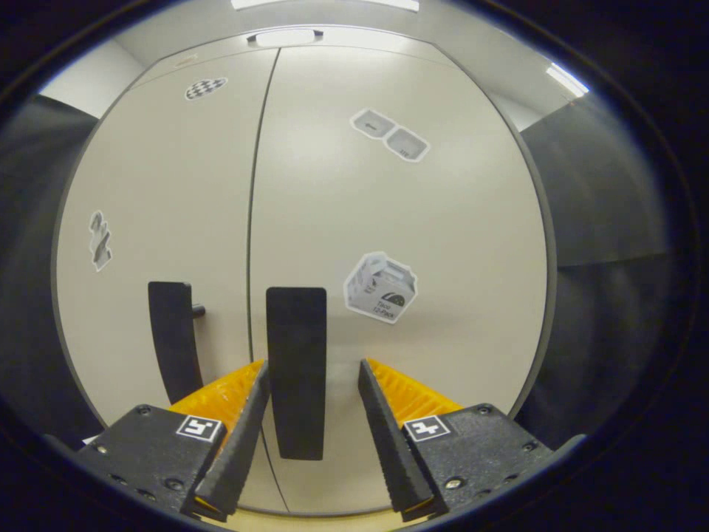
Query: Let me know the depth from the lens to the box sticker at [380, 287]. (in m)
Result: 0.152
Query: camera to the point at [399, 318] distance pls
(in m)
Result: 0.153
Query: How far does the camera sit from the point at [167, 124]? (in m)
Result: 0.134
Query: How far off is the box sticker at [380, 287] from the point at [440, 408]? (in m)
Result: 0.091
